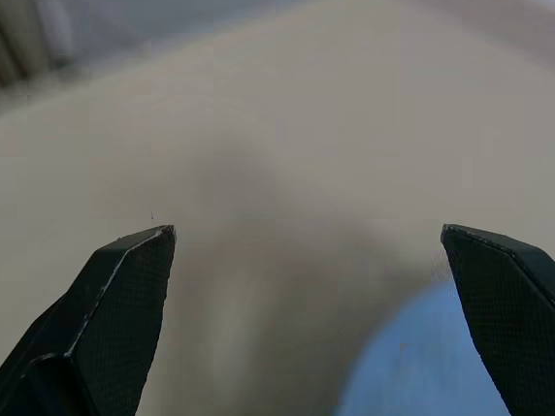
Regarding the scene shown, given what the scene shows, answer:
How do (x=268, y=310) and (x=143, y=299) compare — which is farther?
(x=268, y=310)

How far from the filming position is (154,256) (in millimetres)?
88

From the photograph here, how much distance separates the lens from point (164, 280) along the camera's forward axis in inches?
3.60

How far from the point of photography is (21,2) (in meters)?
0.75

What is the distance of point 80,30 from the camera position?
2.749 ft

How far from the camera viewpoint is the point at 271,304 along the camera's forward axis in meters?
0.14

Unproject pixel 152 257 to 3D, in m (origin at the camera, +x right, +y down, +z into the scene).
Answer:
(-0.028, 0.011, 0.087)

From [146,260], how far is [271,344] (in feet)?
0.23

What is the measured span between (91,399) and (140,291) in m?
0.02

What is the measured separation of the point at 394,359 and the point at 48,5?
94.9 centimetres

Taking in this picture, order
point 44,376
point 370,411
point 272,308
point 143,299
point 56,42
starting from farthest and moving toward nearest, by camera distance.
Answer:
1. point 56,42
2. point 272,308
3. point 370,411
4. point 143,299
5. point 44,376

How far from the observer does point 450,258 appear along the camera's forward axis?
0.322 feet

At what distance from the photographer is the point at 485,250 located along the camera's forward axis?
0.08 metres

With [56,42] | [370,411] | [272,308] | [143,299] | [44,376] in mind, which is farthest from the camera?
[56,42]

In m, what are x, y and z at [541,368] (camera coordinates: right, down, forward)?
(0.045, 0.027, 0.064)

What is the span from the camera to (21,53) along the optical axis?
2.606ft

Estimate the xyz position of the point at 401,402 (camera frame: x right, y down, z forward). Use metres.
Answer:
(0.040, 0.063, 0.122)

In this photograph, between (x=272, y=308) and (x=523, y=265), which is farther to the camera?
(x=272, y=308)

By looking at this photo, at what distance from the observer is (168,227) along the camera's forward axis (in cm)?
10.0

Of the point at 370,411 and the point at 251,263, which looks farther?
the point at 251,263

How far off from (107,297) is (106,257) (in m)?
0.01
